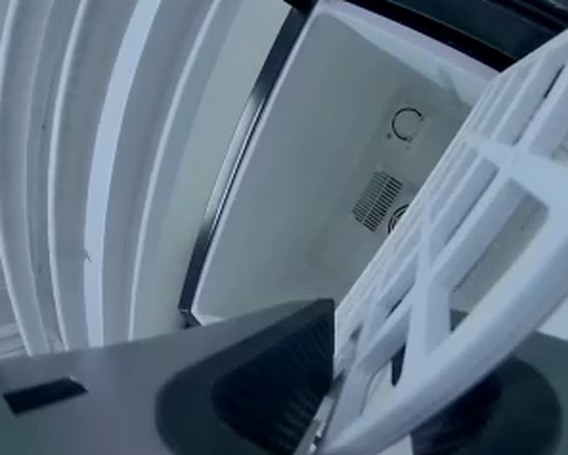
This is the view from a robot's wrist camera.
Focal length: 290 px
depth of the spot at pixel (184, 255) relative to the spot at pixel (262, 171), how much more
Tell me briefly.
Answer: 106.7 centimeters farther.
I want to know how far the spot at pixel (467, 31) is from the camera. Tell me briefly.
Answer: That's 10.7 centimeters.
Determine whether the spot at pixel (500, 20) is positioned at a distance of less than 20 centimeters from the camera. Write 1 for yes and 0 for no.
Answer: 1
